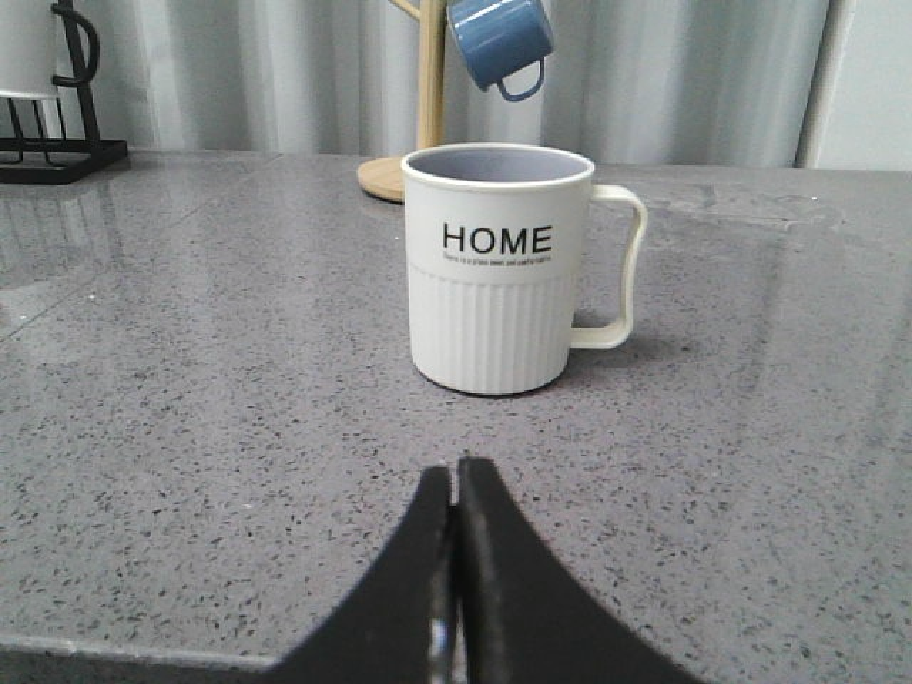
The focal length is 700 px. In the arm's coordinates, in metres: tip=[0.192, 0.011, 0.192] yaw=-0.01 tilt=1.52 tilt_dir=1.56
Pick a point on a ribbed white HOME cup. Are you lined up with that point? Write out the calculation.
Ribbed white HOME cup: pixel (495, 270)
Going straight down, the gripper lands: below the picture
Gap right in the picture ≈ 0.014 m
Gap up in the picture ≈ 0.175 m
Picture right, in the arm's axes = (cos(yaw), sin(yaw)) = (cos(-0.01), sin(-0.01)) = (1.000, -0.010)
Picture up, in the arm's axes = (-sin(yaw), cos(yaw)) = (0.010, 1.000)
Move = gap right · picture right + gap up · picture up = 0.014 · (1.000, -0.010) + 0.175 · (0.010, 1.000) = (0.016, 0.175) m
Goal = tip + move = (0.192, 0.011) + (0.016, 0.175) = (0.208, 0.186) m
Distance to move = √(0.016² + 0.175²) = 0.176 m
Lined up (within 0.02 m)? 0.176 ≥ 0.02, so no
